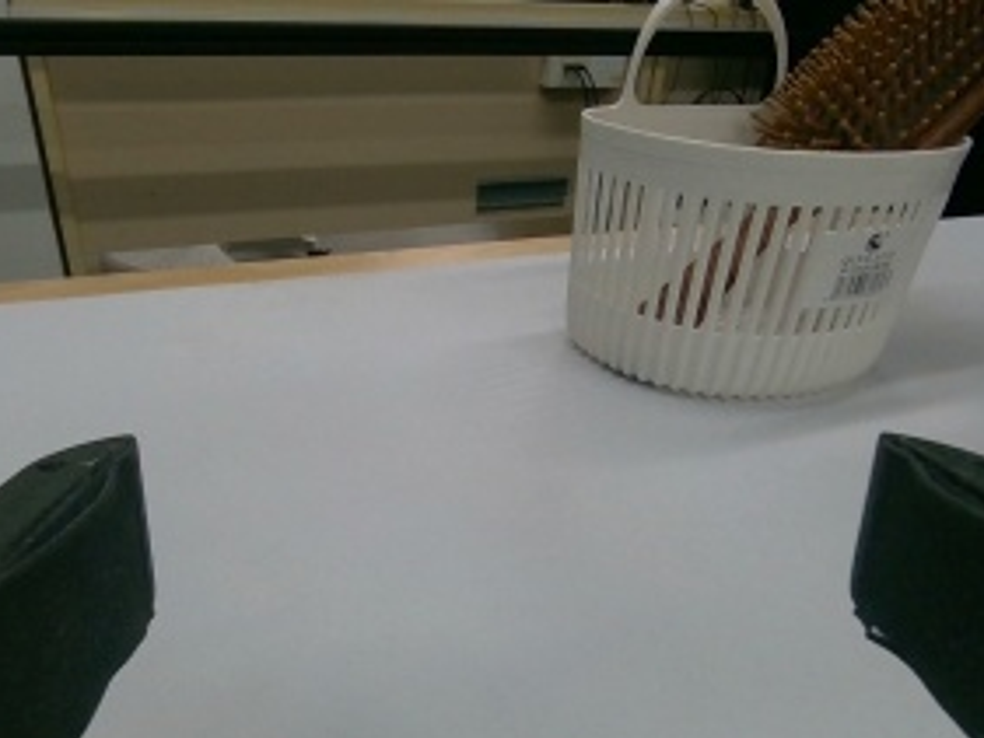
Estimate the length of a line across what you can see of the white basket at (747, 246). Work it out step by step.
Physical span ≈ 14.2 cm
Edges: (583, 157), (896, 305)
Apparent span = √((896 − 583)² + (305 − 157)²) = 346 px
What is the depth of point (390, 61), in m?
1.379
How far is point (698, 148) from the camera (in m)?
0.270
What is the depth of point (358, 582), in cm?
21.6
